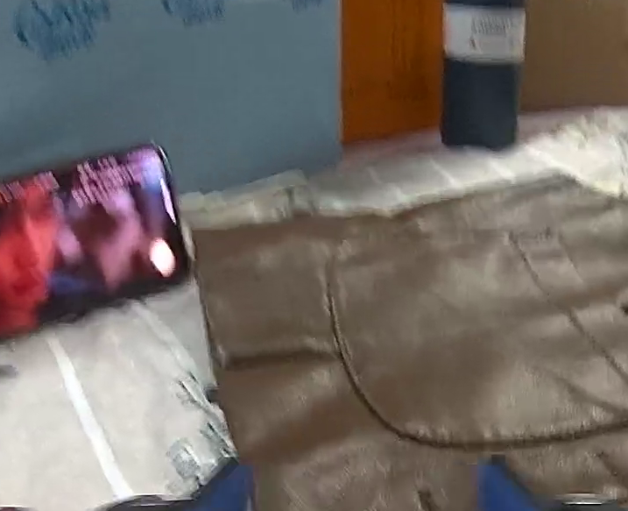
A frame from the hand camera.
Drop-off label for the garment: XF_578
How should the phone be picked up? Grip it gently by its edges and avoid pressing on the screen.
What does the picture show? A brown leather-look garment lies on a pale patterned cloth, with a lit phone to its left and a dark bottle behind it.
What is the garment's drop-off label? The garment's drop-off label is XF_578.
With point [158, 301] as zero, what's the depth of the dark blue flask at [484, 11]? by 16.7 cm
